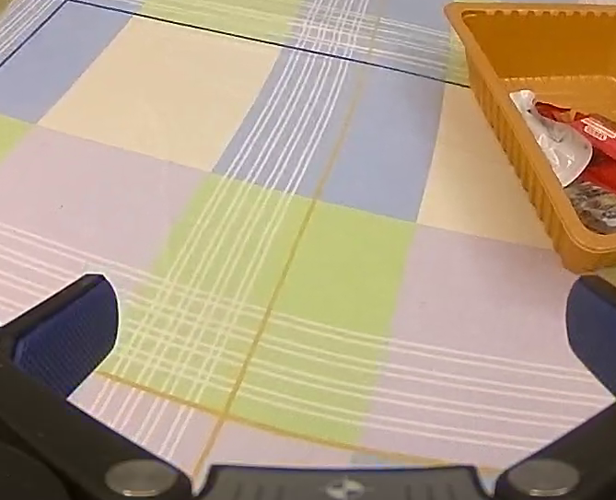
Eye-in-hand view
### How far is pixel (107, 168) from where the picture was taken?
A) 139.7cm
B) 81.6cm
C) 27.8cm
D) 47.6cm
D

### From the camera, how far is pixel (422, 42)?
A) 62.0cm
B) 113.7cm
A

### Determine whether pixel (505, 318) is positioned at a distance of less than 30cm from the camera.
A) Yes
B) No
B

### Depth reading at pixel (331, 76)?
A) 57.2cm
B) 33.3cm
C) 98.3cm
A

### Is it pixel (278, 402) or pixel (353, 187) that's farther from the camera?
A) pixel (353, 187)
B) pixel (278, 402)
A

